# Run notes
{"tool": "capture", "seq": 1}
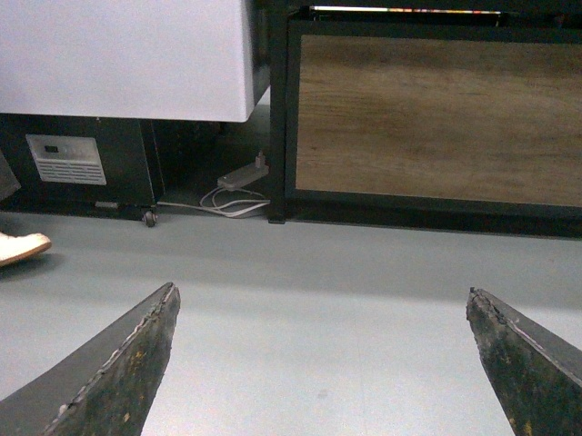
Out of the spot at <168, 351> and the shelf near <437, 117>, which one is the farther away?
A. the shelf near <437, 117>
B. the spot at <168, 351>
A
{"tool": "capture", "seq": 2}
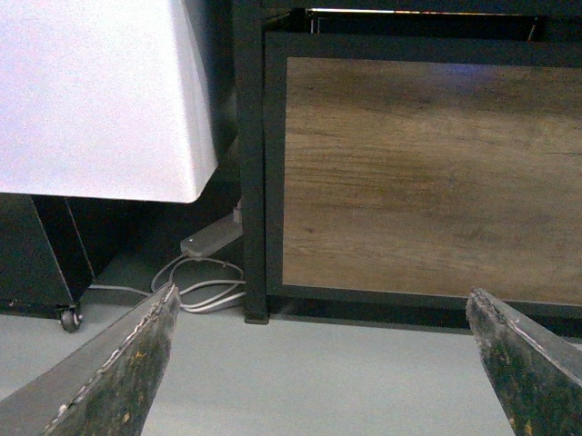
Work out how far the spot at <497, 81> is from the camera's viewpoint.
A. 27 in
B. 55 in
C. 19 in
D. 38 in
C
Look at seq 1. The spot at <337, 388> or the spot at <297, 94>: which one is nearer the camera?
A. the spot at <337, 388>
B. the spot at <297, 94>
A
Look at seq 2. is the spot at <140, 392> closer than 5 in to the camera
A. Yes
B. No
A
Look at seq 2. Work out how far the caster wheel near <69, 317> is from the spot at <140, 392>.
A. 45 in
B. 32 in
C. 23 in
B
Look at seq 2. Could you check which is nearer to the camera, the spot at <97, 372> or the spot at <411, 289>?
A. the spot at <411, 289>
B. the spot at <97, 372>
B
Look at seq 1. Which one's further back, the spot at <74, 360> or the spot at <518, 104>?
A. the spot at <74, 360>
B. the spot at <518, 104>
B
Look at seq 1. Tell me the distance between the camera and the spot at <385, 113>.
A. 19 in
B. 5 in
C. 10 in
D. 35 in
D
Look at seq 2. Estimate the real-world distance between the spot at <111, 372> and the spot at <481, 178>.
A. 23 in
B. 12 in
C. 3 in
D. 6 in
A
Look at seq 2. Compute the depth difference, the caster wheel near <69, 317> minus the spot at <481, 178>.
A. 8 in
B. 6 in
A
